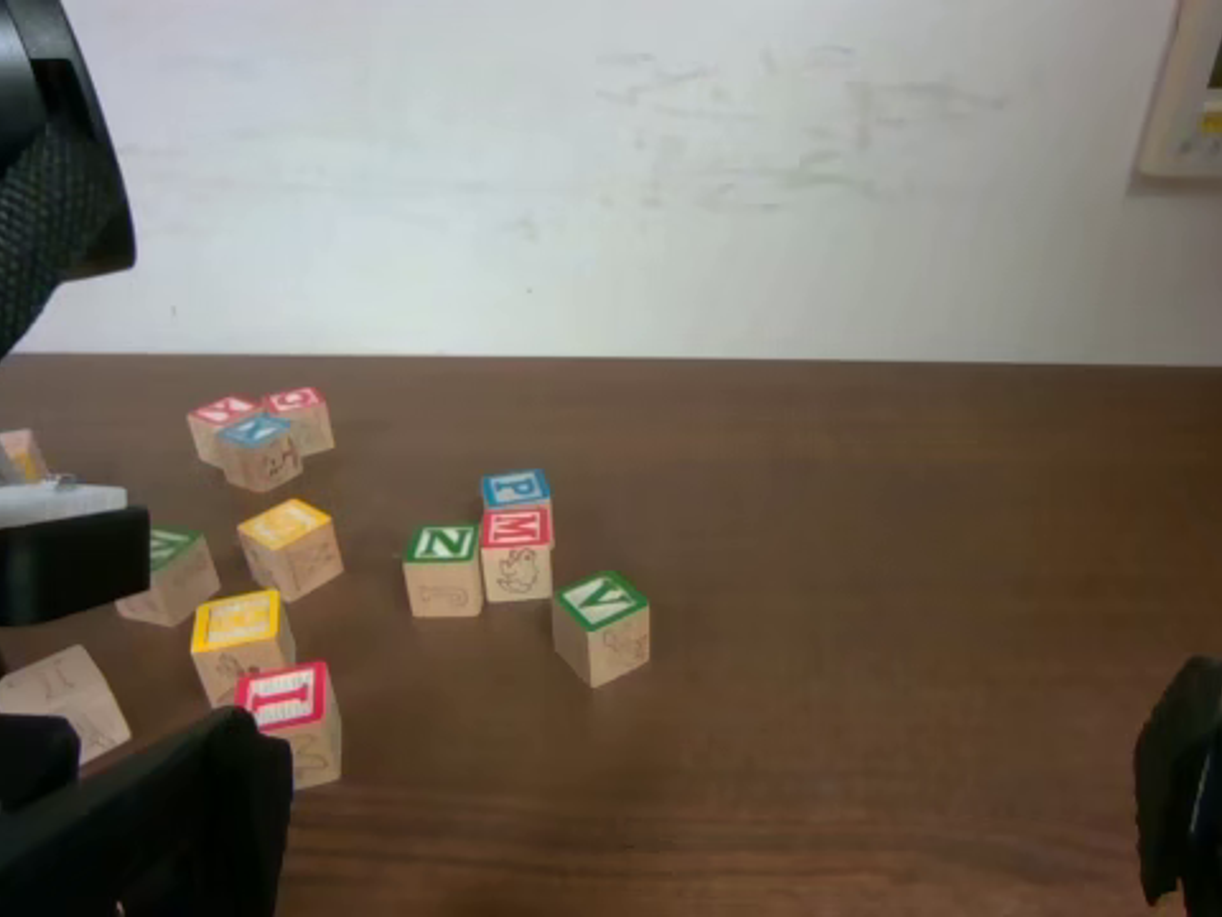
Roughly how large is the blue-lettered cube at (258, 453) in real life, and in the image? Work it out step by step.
Actual size ≈ 3.9 cm
Opposite edges: (223, 463), (294, 444)
Size in pixels = √((294 − 223)² + (463 − 444)²) = 73 px
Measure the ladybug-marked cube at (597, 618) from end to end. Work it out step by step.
Actual size ≈ 4.1 cm
Opposite edges: (581, 581), (623, 674)
Size in pixels = √((623 − 581)² + (674 − 581)²) = 102 px
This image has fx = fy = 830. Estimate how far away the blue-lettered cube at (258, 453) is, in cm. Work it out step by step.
Depth = focal length × actual size ÷ size in pixels = 830 × 3.9 ÷ 73 = 44.3 cm
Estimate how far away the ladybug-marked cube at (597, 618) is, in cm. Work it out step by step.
Depth = focal length × actual size ÷ size in pixels = 830 × 4.1 ÷ 102 = 33.4 cm
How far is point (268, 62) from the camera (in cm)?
52.6
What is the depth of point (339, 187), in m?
0.56
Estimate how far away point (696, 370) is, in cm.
61.3
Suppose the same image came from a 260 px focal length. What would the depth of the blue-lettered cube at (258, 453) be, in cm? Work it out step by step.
Depth = focal length × actual size ÷ size in pixels = 260 × 3.9 ÷ 73 = 13.9 cm
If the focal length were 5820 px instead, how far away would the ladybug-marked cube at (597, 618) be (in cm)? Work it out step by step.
Depth = focal length × actual size ÷ size in pixels = 5820 × 4.1 ÷ 102 = 233.9 cm
